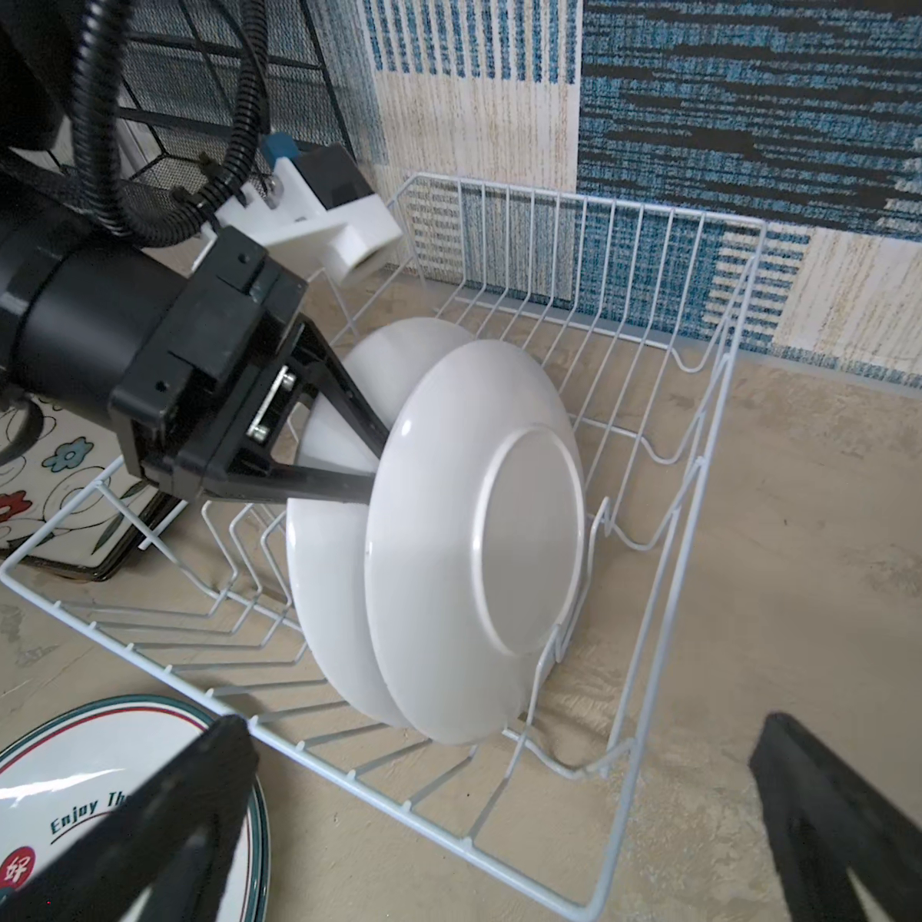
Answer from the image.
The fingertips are 23.9 centimetres off the counter.
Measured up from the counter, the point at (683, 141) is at 15.3 centimetres.
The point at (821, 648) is 0.0 centimetres above the counter.
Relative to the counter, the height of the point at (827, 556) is 0.0 centimetres.
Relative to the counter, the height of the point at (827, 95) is 19.1 centimetres.
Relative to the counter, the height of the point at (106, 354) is 25.1 centimetres.
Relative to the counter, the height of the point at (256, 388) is 22.7 centimetres.
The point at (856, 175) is 14.3 centimetres above the counter.
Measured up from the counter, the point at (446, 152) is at 12.1 centimetres.
